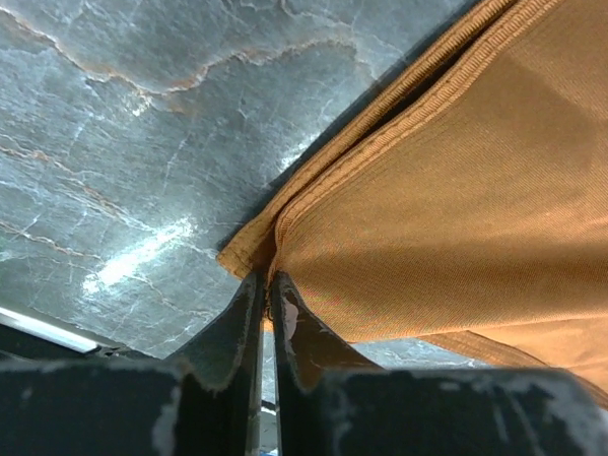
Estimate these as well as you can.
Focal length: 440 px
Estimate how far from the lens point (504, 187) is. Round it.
Roughly 0.14 meters from the viewpoint.

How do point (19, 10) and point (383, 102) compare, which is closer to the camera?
Point (19, 10), by the look of it.

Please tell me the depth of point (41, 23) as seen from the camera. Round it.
It's about 0.08 meters away.

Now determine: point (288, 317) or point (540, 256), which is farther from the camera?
Probably point (540, 256).

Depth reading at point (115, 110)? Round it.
Estimated at 0.10 meters.

